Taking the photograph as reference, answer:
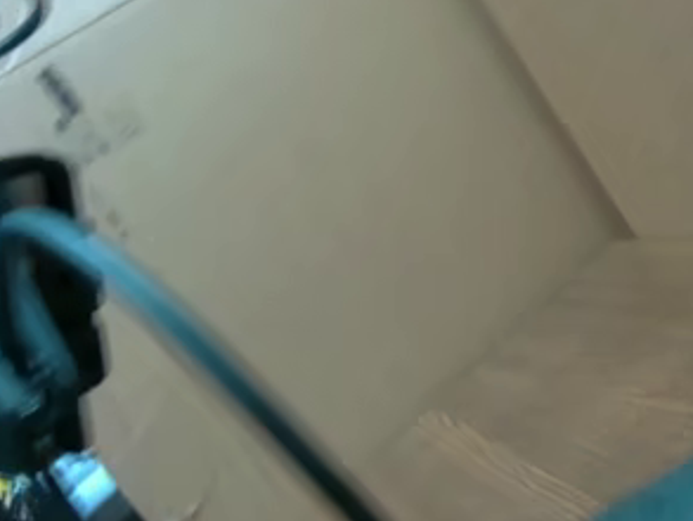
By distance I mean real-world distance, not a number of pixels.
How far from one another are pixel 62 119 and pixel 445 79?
536 millimetres

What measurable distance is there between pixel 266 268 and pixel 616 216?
54.4cm

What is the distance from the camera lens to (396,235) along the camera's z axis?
3.669 feet

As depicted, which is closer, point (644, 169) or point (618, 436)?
point (618, 436)

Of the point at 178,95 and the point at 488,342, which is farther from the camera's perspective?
the point at 488,342

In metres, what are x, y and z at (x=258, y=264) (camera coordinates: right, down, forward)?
(-0.117, 0.004, 1.075)

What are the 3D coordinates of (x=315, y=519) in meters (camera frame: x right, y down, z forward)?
(-0.038, 0.340, 1.024)

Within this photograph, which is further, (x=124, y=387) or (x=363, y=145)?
(x=363, y=145)

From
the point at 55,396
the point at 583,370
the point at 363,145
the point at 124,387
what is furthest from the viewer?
the point at 363,145

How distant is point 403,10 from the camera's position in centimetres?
111.6

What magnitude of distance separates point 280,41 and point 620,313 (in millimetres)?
596

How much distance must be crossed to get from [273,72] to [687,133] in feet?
1.860

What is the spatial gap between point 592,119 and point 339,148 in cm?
35.8

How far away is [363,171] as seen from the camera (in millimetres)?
1110

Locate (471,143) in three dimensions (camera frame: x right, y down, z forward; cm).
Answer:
(19.0, -17.6, 113.8)

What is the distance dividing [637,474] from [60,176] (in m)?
0.552

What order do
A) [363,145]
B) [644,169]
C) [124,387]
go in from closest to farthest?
[644,169] < [124,387] < [363,145]

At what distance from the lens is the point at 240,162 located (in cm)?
107.7

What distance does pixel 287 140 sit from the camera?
109.1 centimetres

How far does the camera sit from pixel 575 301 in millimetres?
1045

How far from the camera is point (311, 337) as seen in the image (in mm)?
1086

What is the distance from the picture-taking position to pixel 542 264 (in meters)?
1.161

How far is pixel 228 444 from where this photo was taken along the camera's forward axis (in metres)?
1.049
